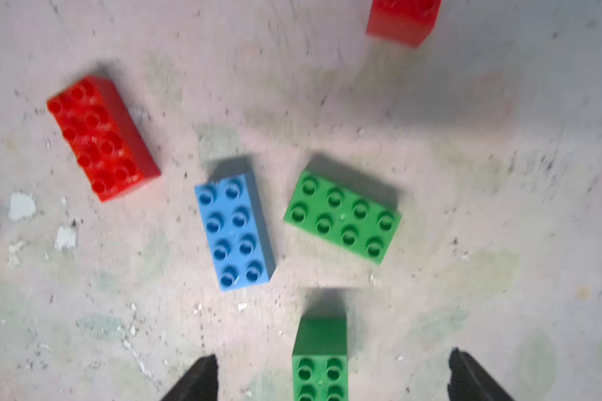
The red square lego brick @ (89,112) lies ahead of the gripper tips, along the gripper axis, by 12.4 cm.
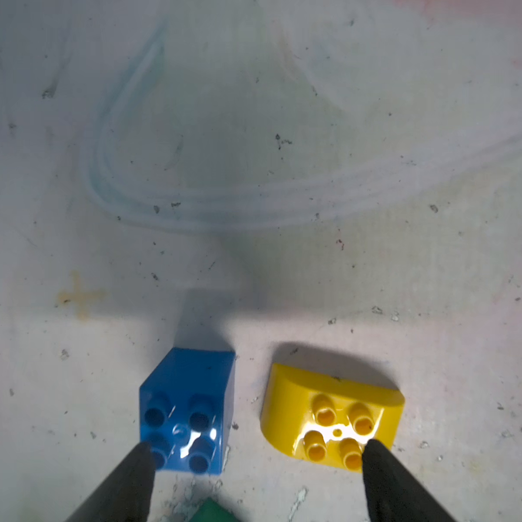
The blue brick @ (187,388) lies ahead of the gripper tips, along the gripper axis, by 2.1 cm.
